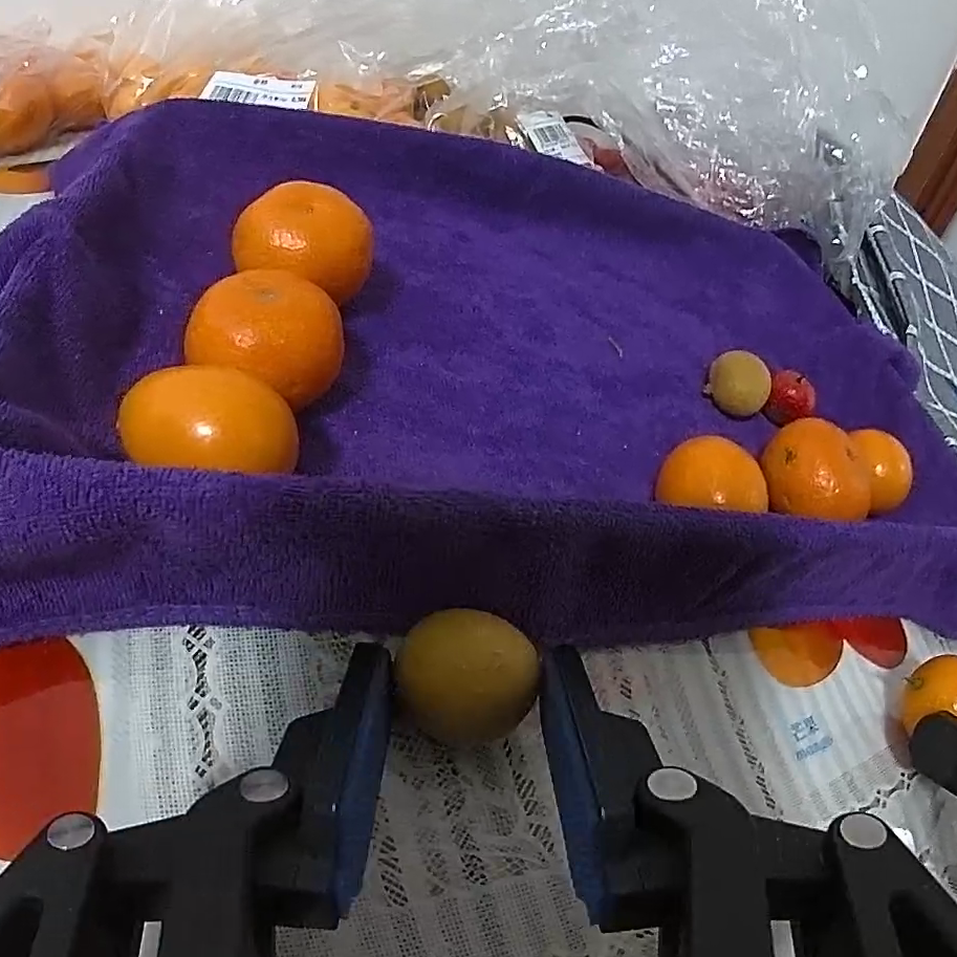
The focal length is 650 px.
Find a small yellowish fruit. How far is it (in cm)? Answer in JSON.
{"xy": [740, 383], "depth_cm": 21.8}
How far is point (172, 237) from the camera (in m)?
0.192
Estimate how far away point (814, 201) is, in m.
0.329
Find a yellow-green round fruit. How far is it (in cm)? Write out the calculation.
Position in the image: (468, 674)
Endpoints: (416, 626), (516, 726)
Span in pixels = sqrt((516 - 416)**2 + (726 - 626)**2) = 141 px
Real span ~ 2.6 cm
Distance from the camera = focal length * real span / span in pixels = 650 * 2.6 / 141 = 12.0 cm
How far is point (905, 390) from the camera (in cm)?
24.0
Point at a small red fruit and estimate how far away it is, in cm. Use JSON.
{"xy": [790, 398], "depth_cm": 22.7}
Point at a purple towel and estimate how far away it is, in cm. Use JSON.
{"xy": [528, 297], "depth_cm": 23.6}
